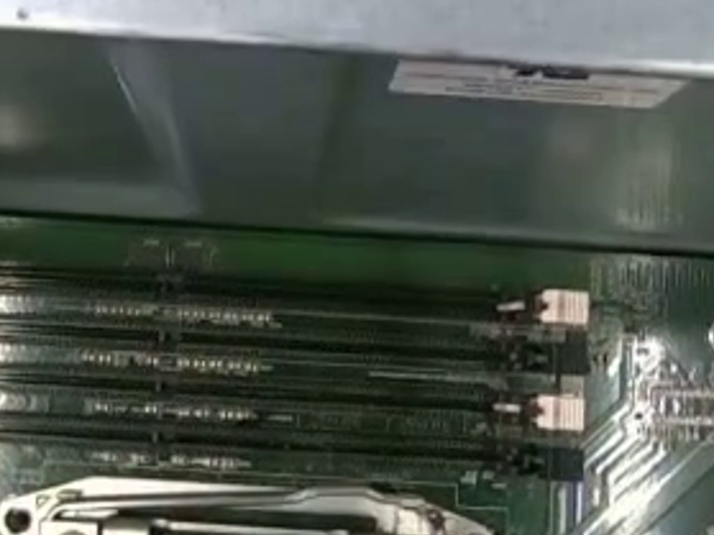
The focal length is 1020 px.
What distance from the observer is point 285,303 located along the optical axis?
0.691 feet

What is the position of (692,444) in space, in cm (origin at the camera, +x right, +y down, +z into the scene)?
(7.0, 3.7, 21.8)

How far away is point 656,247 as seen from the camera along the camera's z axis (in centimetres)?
21.1

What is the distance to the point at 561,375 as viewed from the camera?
20.1 centimetres

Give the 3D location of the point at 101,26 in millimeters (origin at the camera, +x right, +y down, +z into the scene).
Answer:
(-17, -16, 65)

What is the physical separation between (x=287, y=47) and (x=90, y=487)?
15.8 cm

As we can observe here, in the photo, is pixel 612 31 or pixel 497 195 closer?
pixel 612 31

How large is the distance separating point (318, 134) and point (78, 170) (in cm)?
5.2

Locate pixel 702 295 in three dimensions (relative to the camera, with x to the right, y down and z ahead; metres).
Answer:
(0.073, 0.006, 0.221)

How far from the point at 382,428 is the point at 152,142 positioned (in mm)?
89

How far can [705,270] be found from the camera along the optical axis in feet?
0.726

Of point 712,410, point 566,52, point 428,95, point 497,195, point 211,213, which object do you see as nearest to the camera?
point 566,52

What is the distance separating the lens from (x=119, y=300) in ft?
0.681

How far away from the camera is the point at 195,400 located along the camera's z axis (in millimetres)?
207

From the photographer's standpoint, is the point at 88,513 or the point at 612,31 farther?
the point at 88,513

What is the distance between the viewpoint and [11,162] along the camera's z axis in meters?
0.167

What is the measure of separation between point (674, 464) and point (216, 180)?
116 millimetres

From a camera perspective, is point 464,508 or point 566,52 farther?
point 464,508

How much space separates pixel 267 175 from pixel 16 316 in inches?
2.92

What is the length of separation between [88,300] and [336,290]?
5.1 centimetres

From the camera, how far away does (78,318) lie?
8.12 inches

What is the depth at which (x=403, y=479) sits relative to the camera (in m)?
0.211

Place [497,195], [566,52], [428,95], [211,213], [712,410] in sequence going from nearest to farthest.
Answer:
[566,52], [428,95], [497,195], [211,213], [712,410]
